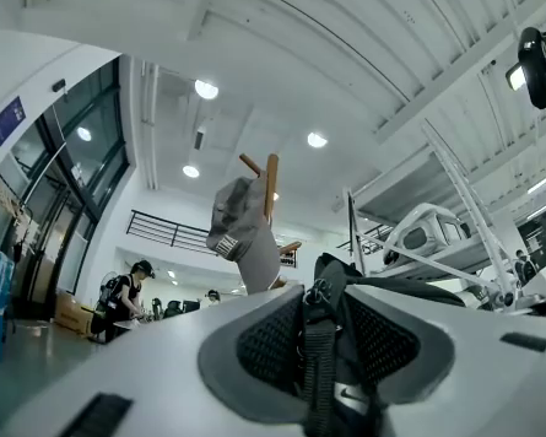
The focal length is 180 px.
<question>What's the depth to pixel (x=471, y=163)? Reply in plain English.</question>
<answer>From the lens, pixel (x=471, y=163) is about 64.6 inches away.</answer>
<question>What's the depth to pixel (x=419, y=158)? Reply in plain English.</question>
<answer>From the lens, pixel (x=419, y=158) is about 25.8 inches away.</answer>
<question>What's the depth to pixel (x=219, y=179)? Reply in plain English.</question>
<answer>From the lens, pixel (x=219, y=179) is about 244.8 inches away.</answer>
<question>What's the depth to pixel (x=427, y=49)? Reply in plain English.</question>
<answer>From the lens, pixel (x=427, y=49) is about 30.2 inches away.</answer>
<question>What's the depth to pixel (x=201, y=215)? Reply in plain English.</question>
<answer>From the lens, pixel (x=201, y=215) is about 251.5 inches away.</answer>
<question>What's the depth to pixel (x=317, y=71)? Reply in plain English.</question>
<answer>From the lens, pixel (x=317, y=71) is about 46.9 inches away.</answer>
